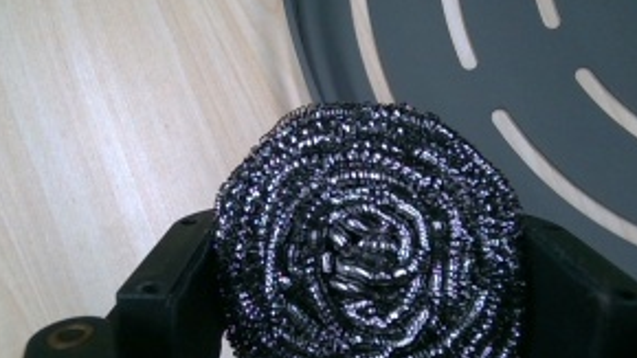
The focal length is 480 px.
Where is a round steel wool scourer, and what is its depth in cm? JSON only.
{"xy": [370, 229], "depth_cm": 8.0}
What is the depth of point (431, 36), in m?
0.210
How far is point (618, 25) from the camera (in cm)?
20.6
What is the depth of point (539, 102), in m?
0.206
